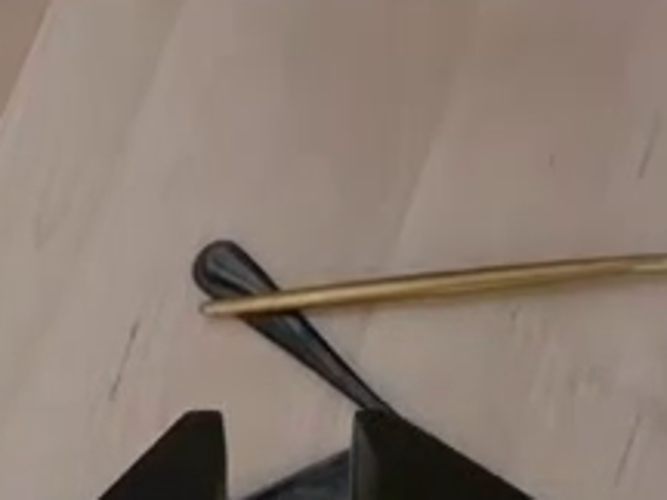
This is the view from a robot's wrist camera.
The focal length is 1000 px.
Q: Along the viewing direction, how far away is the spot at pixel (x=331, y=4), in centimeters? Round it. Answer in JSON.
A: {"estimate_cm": 32}
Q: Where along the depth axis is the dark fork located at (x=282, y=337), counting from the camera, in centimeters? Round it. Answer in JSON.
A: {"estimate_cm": 29}
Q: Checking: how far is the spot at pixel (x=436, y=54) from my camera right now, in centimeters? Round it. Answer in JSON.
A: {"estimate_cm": 31}
